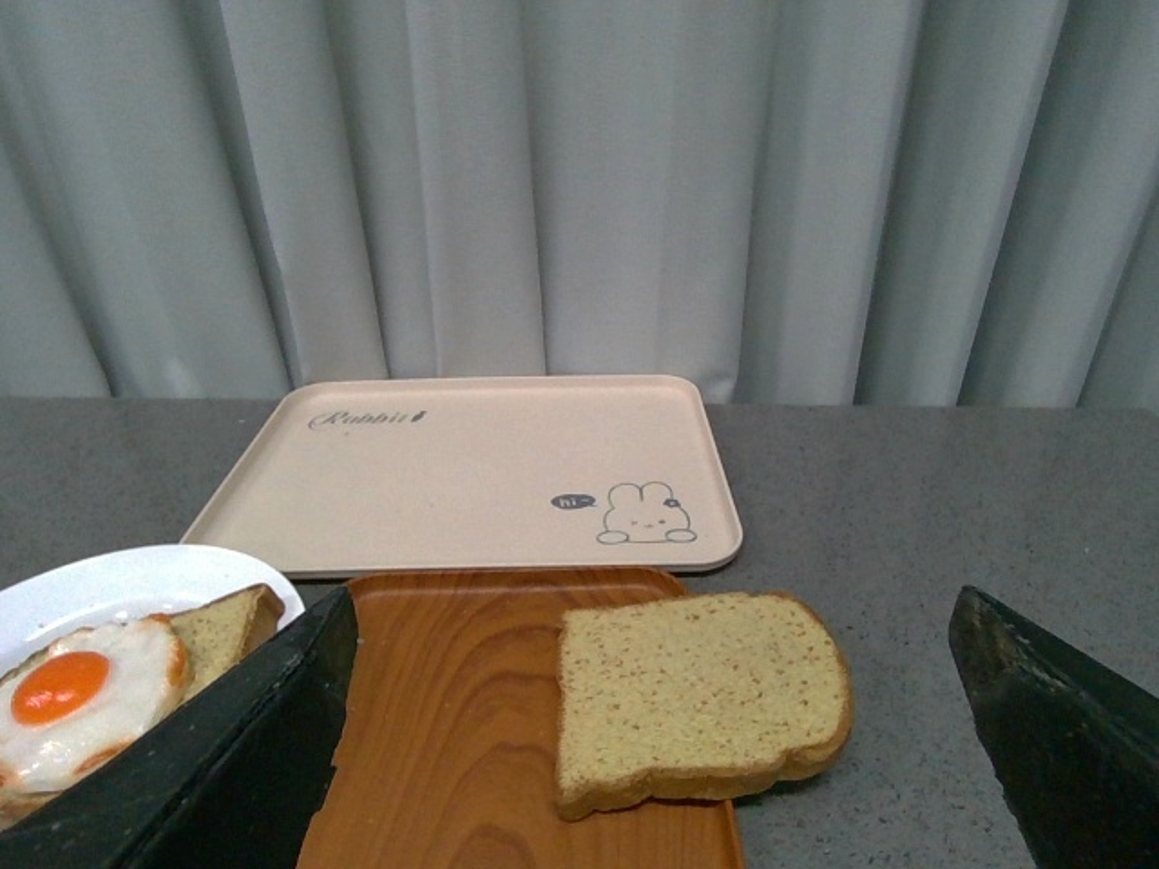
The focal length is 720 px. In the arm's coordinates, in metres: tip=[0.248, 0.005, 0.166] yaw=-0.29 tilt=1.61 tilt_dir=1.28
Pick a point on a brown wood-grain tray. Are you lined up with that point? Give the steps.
Brown wood-grain tray: at (453, 725)
Spot straight below the gripper: below the picture
Error right in the picture ≈ -0.080 m
Error up in the picture ≈ 0.178 m
Picture right, in the arm's axes = (cos(yaw), sin(yaw)) = (cos(-0.29), sin(-0.29)) = (0.958, -0.286)
Picture up, in the arm's axes = (-sin(yaw), cos(yaw)) = (0.286, 0.958)
Move = error right · picture right + error up · picture up = -0.080 · (0.958, -0.286) + 0.178 · (0.286, 0.958) = (-0.026, 0.193) m
New position = tip + move = (0.248, 0.005) + (-0.026, 0.193) = (0.222, 0.198) m
Length of the move = √((-0.026)² + 0.193²) = 0.195 m
Lined up (within 0.02 m)? 0.195 ≥ 0.02, so no
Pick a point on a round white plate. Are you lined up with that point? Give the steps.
Round white plate: at (109, 583)
Spot straight below the gripper: below the picture
Error right in the picture ≈ -0.298 m
Error up in the picture ≈ 0.262 m
Picture right, in the arm's axes = (cos(yaw), sin(yaw)) = (cos(-0.29), sin(-0.29)) = (0.958, -0.286)
Picture up, in the arm's axes = (-sin(yaw), cos(yaw)) = (0.286, 0.958)
Move = error right · picture right + error up · picture up = -0.298 · (0.958, -0.286) + 0.262 · (0.286, 0.958) = (-0.211, 0.336) m
New position = tip + move = (0.248, 0.005) + (-0.211, 0.336) = (0.037, 0.341) m
Length of the move = √((-0.211)² + 0.336²) = 0.397 m
Lined up (within 0.02 m)? 0.397 ≥ 0.02, so no
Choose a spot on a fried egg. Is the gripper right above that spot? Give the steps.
Fried egg: at (75, 690)
Spot straight below the gripper: below the picture
Error right in the picture ≈ -0.245 m
Error up in the picture ≈ 0.156 m
Picture right, in the arm's axes = (cos(yaw), sin(yaw)) = (cos(-0.29), sin(-0.29)) = (0.958, -0.286)
Picture up, in the arm's axes = (-sin(yaw), cos(yaw)) = (0.286, 0.958)
Move = error right · picture right + error up · picture up = -0.245 · (0.958, -0.286) + 0.156 · (0.286, 0.958) = (-0.190, 0.220) m
New position = tip + move = (0.248, 0.005) + (-0.190, 0.220) = (0.058, 0.225) m
Length of the move = √((-0.190)² + 0.220²) = 0.291 m
Lined up (within 0.02 m)? 0.291 ≥ 0.02, so no
